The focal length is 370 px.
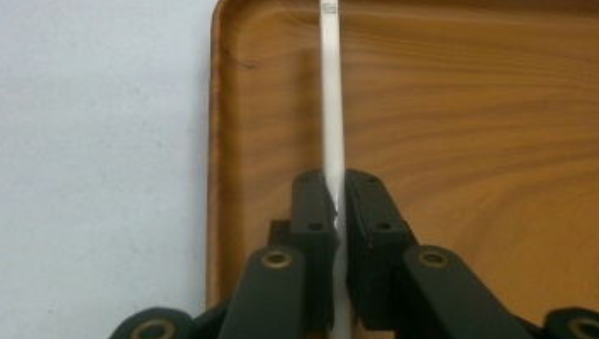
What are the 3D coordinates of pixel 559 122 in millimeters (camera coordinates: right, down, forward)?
(107, -19, 151)

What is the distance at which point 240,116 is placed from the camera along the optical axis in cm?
13.0

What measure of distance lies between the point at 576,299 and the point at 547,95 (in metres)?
0.087

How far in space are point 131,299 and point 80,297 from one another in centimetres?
1.3

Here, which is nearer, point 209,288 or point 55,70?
point 209,288

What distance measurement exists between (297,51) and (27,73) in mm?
98

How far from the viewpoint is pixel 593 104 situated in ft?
0.525

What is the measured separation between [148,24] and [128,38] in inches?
0.42

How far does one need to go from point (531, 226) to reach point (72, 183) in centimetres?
15.1

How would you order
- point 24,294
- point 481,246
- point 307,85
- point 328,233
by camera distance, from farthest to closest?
point 307,85 → point 481,246 → point 24,294 → point 328,233

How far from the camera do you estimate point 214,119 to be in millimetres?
116

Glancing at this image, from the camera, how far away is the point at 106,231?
0.350 ft

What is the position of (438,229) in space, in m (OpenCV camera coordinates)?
(0.045, 0.020, 0.120)

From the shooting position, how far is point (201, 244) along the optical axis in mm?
109

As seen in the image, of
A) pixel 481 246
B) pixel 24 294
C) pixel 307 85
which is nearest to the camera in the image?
pixel 24 294

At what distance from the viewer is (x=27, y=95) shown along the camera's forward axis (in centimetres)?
12.6

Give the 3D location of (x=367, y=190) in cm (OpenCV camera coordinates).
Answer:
(1.6, 0.5, 8.8)

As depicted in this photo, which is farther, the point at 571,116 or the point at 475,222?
the point at 571,116

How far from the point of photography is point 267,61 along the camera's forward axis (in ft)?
0.473

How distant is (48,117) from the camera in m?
0.123

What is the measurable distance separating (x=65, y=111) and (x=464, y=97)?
0.489 feet

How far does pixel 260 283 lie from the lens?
0.207 ft
